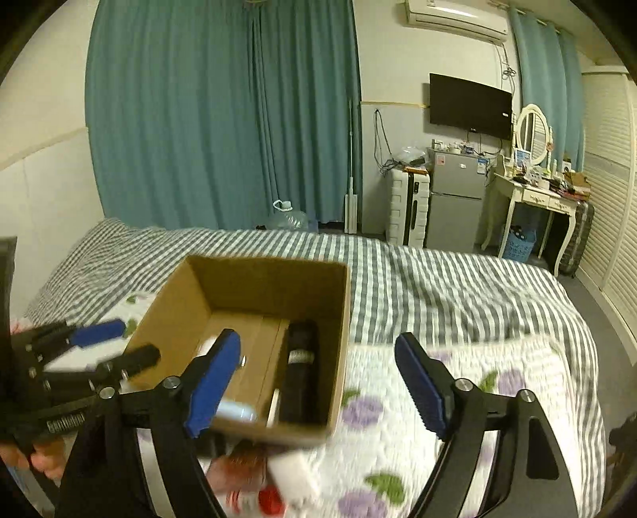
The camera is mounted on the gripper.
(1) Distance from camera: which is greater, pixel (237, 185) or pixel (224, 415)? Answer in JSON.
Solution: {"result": "pixel (237, 185)"}
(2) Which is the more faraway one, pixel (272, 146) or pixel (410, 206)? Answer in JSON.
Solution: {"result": "pixel (272, 146)"}
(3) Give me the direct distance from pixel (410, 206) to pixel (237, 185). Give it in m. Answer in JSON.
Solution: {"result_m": 1.32}
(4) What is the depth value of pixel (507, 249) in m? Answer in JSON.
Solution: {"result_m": 1.48}
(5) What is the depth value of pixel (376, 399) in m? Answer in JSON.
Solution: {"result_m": 0.25}
